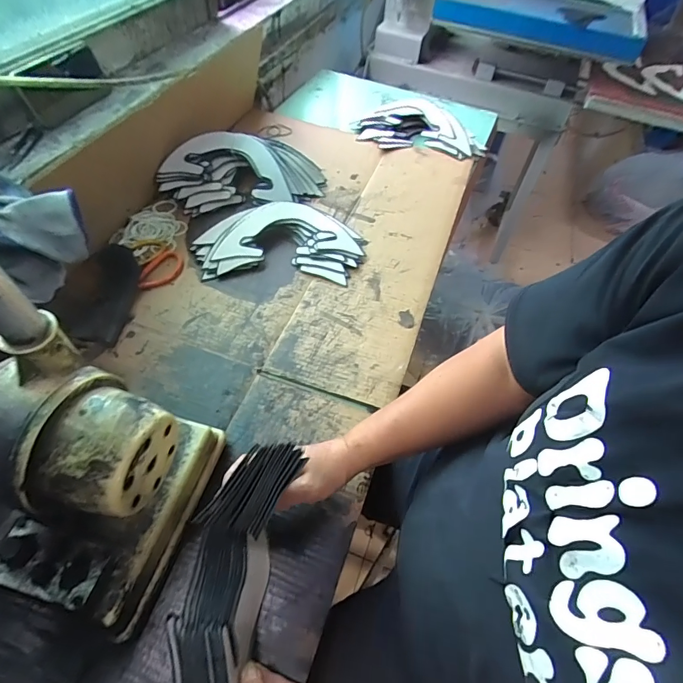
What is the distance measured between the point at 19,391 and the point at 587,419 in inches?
16.10

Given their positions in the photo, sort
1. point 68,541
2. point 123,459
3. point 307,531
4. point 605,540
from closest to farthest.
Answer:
point 605,540
point 123,459
point 68,541
point 307,531

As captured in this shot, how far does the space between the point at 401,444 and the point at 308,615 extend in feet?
0.659

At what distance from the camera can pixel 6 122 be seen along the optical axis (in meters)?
0.625

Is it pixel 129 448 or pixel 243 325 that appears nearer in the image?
pixel 129 448

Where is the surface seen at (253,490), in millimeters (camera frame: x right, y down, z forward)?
(-76, 129, 355)

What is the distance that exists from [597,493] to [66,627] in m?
0.489

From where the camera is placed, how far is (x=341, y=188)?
0.854 metres

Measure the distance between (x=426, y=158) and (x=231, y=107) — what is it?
0.460 metres

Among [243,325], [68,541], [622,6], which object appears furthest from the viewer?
[622,6]

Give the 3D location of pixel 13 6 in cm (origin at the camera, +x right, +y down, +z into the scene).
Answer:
(-48.9, -50.0, 61.4)

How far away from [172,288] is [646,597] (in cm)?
67.0

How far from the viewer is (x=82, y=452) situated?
31.8cm

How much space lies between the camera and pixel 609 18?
105.4 centimetres

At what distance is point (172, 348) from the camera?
604mm

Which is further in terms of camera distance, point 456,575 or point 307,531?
point 307,531

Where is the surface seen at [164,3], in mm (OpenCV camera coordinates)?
(-365, -698, 851)

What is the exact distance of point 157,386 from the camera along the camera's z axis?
569mm

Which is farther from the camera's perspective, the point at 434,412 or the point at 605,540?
the point at 434,412

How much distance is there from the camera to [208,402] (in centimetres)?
56.0

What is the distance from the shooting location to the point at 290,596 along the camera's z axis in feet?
1.437

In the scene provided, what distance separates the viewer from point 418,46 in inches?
50.06

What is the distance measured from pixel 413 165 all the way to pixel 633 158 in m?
1.906
